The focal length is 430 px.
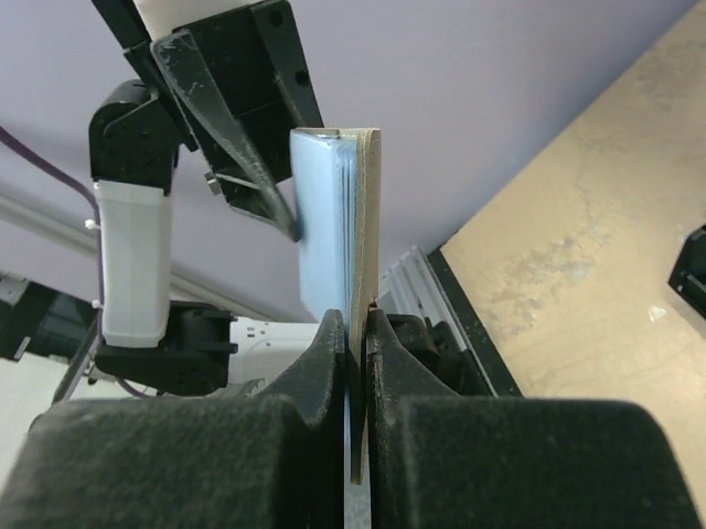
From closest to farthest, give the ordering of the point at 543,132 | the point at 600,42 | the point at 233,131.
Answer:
1. the point at 233,131
2. the point at 600,42
3. the point at 543,132

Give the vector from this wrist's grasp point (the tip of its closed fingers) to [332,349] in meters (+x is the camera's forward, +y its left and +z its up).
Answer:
(-0.046, 0.005, -0.003)

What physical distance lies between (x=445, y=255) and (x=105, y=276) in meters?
0.552

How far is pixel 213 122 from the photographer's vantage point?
8.96 inches

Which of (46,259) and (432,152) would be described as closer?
(432,152)

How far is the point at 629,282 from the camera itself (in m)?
0.507

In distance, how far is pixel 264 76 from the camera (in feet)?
0.829

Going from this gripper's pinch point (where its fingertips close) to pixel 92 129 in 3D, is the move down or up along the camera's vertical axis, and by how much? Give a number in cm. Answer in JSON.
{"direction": "up", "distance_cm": 11.7}

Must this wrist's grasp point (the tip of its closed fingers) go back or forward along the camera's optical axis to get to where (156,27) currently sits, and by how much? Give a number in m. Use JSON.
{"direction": "forward", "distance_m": 0.106}

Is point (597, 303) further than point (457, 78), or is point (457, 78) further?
point (457, 78)

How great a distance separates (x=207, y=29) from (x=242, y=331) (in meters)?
0.334

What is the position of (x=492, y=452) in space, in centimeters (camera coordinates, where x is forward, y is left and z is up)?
(3.2, -1.0, -1.4)

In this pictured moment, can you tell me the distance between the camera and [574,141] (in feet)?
2.188

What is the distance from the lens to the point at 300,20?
0.564 metres

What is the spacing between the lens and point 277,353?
1.609 ft

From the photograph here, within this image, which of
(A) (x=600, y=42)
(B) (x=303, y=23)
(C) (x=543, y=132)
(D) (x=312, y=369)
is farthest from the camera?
(C) (x=543, y=132)

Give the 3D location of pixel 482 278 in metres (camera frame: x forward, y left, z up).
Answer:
(0.688, -0.194, -0.013)

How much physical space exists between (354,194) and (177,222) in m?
0.668

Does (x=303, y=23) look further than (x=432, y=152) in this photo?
No

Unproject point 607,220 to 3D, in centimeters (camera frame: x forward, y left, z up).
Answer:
(56.4, -32.5, 6.5)

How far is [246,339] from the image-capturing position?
19.11 inches

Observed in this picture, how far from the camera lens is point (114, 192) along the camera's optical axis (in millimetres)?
339

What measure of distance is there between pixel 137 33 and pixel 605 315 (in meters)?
0.538

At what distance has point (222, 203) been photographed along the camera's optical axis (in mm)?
698

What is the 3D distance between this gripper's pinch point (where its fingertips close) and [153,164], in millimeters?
261

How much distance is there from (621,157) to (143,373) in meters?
0.654

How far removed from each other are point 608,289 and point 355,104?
1.411ft
